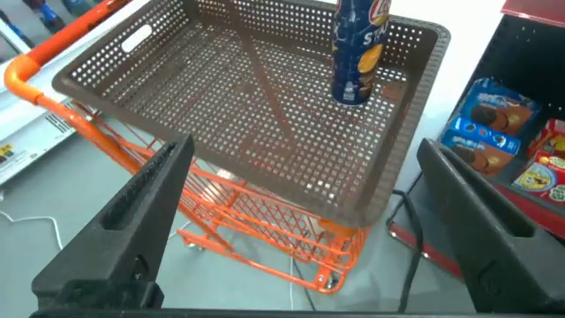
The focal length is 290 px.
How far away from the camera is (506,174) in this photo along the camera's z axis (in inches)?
25.94

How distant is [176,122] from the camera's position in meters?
0.477

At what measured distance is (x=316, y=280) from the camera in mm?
969

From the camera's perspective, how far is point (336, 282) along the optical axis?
3.243 feet

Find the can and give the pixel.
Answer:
(359, 49)

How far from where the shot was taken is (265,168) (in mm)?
415

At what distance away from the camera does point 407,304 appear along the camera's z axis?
0.968 m

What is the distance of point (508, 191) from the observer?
642mm

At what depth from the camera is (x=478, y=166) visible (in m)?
0.662
